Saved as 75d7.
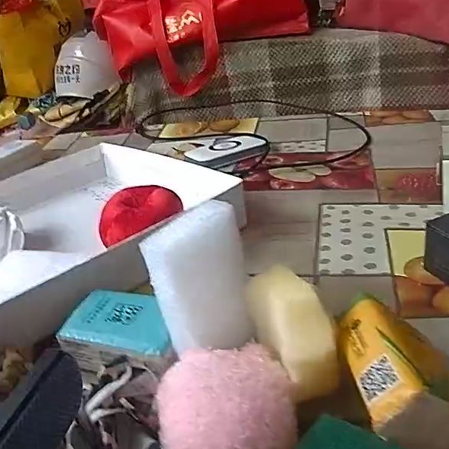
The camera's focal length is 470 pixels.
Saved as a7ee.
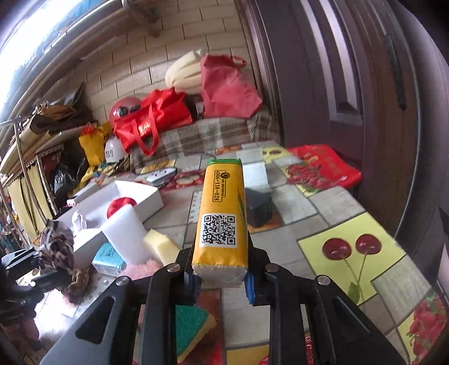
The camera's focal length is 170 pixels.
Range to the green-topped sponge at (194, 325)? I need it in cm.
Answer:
10.9
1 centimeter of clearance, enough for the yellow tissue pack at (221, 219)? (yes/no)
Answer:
no
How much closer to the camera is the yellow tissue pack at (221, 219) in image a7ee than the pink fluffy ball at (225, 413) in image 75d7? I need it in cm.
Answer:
9.1
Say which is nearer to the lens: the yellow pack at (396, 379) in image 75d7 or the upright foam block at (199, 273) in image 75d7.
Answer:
yellow pack
